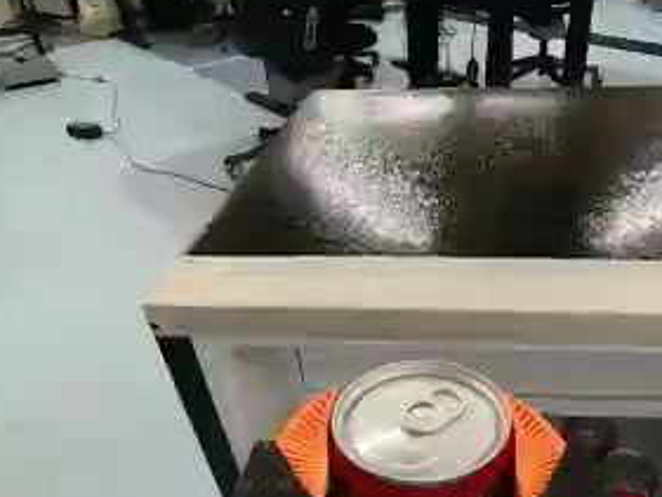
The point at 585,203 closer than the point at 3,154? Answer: Yes
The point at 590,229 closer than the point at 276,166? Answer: Yes
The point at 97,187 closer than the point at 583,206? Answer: No
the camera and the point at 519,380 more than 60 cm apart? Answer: No
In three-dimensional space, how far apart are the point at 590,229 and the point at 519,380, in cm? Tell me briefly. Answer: From the point at 590,229 to the point at 519,380 it is 12.4 cm.
